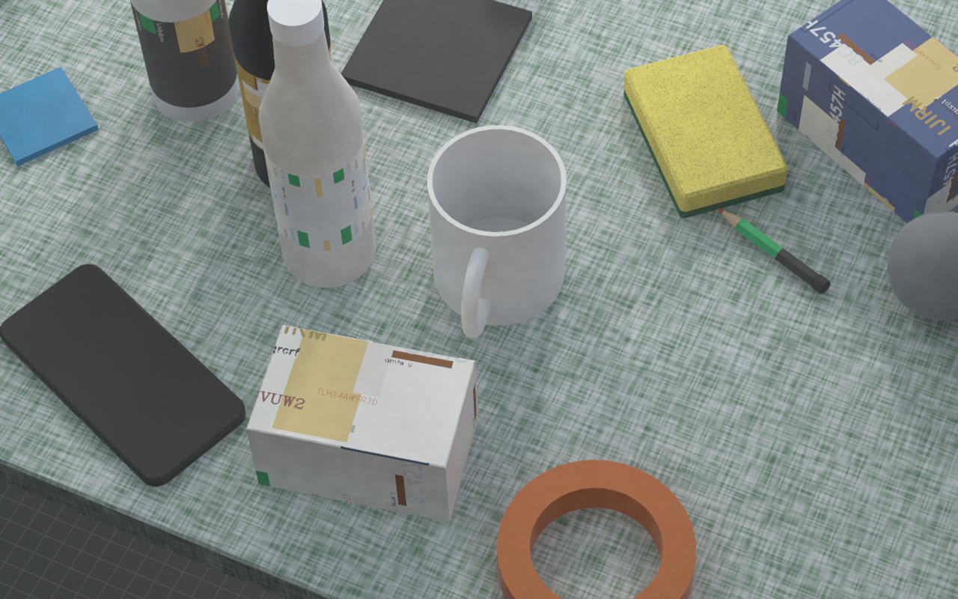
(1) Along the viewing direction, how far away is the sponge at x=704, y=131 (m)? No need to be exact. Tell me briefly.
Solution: Somewhere near 1.4 meters.
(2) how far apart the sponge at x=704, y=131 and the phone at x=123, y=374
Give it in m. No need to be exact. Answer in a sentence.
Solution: It's about 0.4 meters.
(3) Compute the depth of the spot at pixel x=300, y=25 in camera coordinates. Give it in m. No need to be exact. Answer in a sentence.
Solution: That's 1.2 meters.
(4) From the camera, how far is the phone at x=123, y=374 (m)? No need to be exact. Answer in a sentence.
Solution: The phone at x=123, y=374 sits about 1.3 meters away.
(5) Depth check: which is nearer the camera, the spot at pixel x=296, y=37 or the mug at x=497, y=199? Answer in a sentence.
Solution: The spot at pixel x=296, y=37 is nearer.
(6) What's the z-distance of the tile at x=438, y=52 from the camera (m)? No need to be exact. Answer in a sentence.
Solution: The depth is 1.4 meters.
